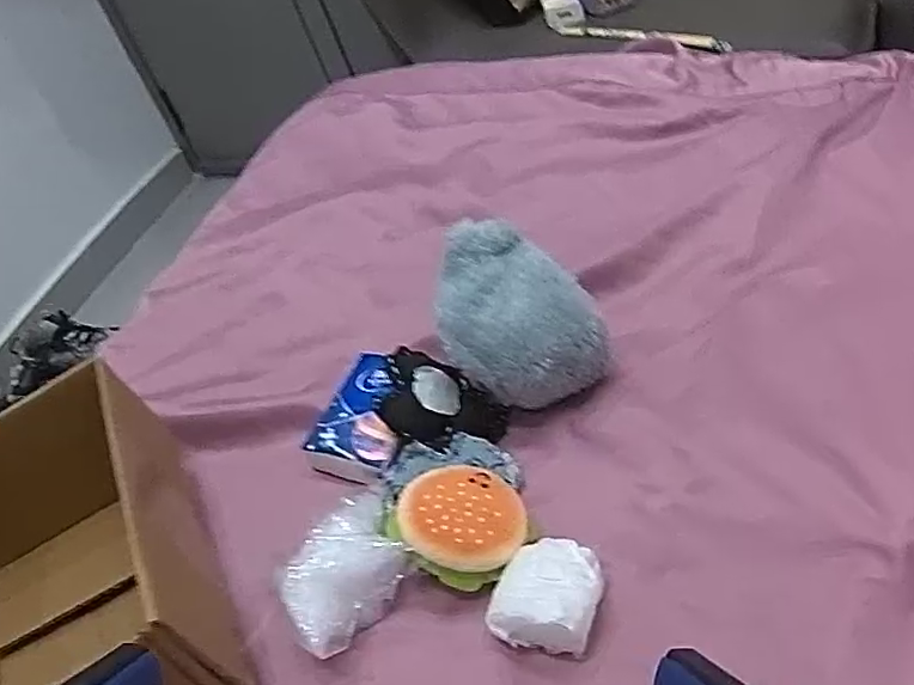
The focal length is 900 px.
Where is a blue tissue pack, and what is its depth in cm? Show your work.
Location: (352, 445)
Opposite edges: (331, 474), (390, 383)
Span in the image = √((390 - 331)² + (474 - 383)²) = 108 px
Actual span ≈ 5.9 cm
Distance from the camera = focal length × actual span / span in the image = 900 × 5.9 / 108 = 49.2 cm
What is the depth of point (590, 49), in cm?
76.0
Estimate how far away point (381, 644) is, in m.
0.401
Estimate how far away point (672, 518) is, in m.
0.380
